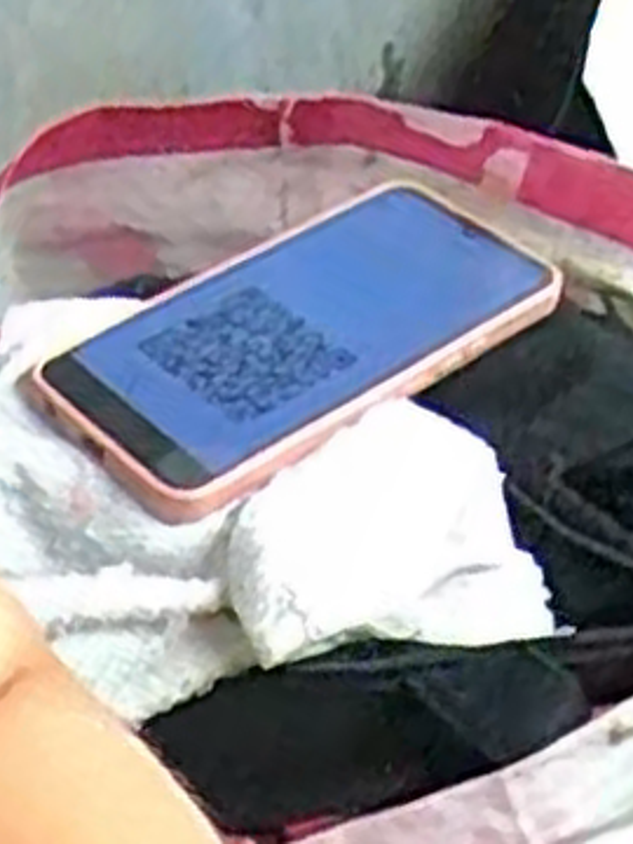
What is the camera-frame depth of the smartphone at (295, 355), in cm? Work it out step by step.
Opposite edges: (102, 467), (501, 232)
Real span parallel to the image plane ≈ 14.6 cm
Apparent span = sqrt((501 - 102)^2 + (467 - 232)^2) = 463 px
Focal length ≈ 1560 px
Depth = focal length * real span / apparent span = 1560 * 14.6 / 463 = 49.2 cm
